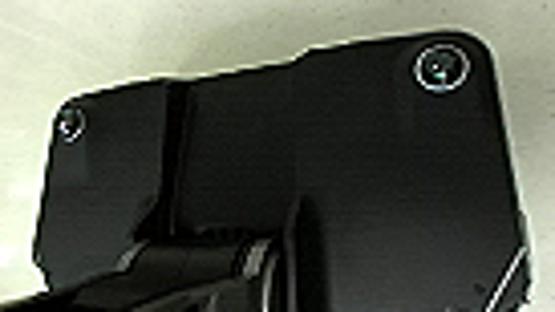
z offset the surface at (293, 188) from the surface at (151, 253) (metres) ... 0.065
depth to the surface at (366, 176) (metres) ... 0.408
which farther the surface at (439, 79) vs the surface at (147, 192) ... surface at (147, 192)
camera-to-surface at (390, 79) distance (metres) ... 0.421
